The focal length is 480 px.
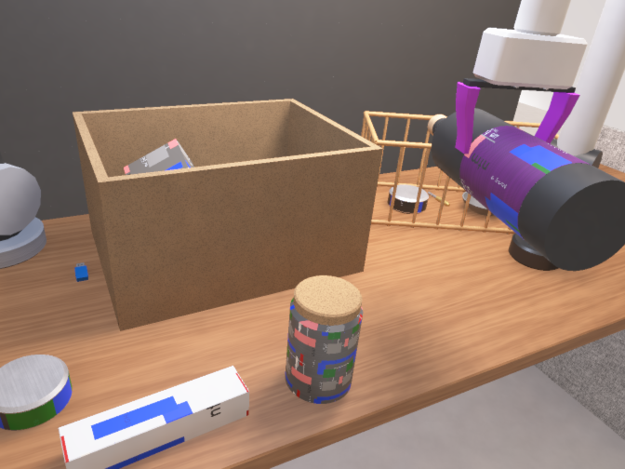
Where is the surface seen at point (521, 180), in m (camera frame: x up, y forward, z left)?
(0.050, 0.454, -0.192)

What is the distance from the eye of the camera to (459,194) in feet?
3.795

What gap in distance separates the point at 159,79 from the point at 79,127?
428 mm

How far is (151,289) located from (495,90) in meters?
1.363

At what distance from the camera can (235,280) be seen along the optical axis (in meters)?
0.707

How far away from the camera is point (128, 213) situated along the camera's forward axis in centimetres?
57.9

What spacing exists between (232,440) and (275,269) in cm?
27.6

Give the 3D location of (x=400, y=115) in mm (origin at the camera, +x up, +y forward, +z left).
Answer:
(262, 1078, -194)

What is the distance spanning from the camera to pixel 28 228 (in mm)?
798

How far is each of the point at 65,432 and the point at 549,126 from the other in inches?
23.48

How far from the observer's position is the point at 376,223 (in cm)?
98.2

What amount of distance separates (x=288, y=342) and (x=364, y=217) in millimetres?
284

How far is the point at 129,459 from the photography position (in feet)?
1.572

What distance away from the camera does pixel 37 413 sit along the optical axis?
0.500 metres

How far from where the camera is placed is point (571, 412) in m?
1.594

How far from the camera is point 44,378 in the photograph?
52.5 cm

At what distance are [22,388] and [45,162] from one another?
69.6 cm

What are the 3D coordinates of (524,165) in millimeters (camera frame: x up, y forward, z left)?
(65, 461, -198)

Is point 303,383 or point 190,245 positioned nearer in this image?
point 303,383
